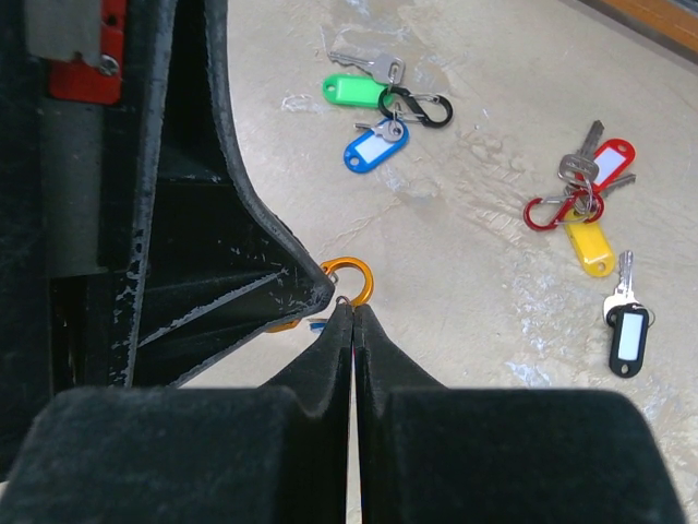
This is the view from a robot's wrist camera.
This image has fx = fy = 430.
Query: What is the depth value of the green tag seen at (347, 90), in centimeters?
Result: 28.7cm
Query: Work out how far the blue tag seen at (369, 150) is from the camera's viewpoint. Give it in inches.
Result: 11.2in
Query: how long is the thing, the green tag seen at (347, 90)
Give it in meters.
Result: 0.039m
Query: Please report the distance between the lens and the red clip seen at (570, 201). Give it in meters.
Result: 0.279m
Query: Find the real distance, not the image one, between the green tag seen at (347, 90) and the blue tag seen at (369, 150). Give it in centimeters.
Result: 4.4cm
